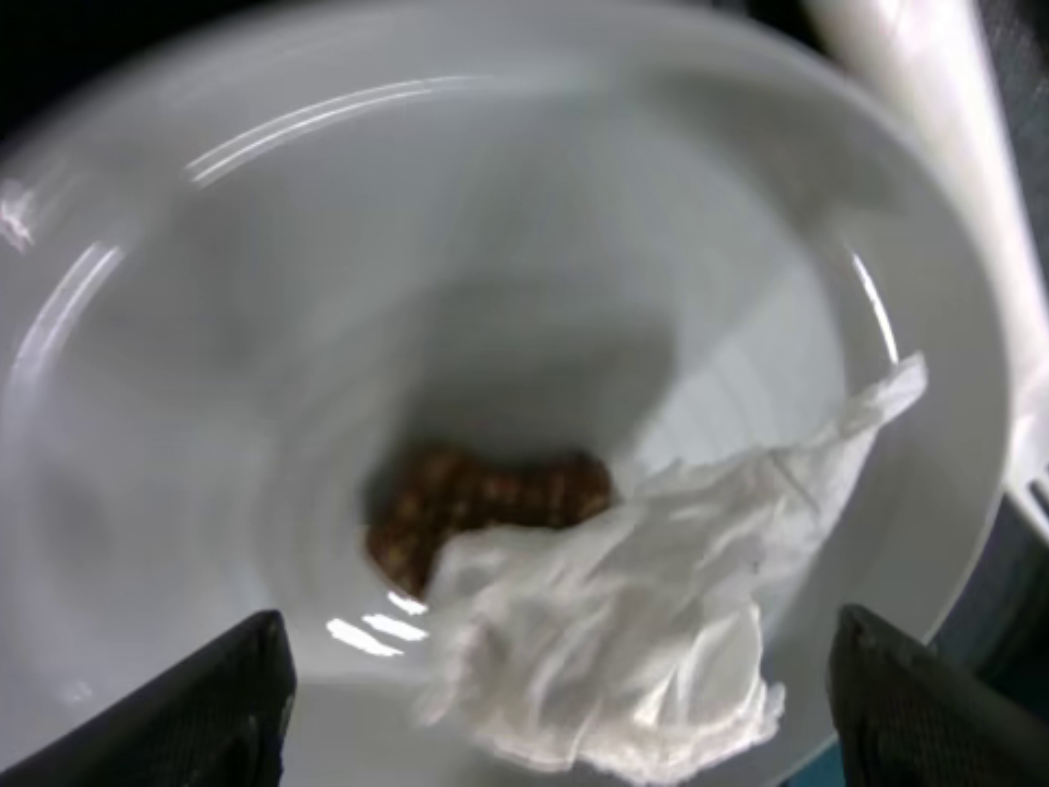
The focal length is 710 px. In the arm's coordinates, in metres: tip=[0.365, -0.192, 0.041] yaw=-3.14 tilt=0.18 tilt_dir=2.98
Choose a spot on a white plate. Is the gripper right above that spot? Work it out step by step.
White plate: pixel (527, 228)
Where the gripper would land: (534, 535)
Error right in the picture: about 0.001 m
Error up in the picture: about 0.047 m
Picture right, in the arm's axes = (cos(yaw), sin(yaw)) = (cos(-3.14), sin(-3.14)) = (-1.000, -0.002)
Picture up, in the arm's axes = (-sin(yaw), cos(yaw)) = (0.002, -1.000)
Move = error right * picture right + error up * picture up = 0.001 * (-1.000, -0.002) + 0.047 * (0.002, -1.000) = (-0.001, -0.047) m
New position = tip + move = (0.365, -0.192) + (-0.001, -0.047) = (0.364, -0.239) m
Distance to move = sqrt((-0.001)^2 + (-0.047)^2) = 0.047 m
Lined up (within 0.02 m)? 0.047 >= 0.02, so no
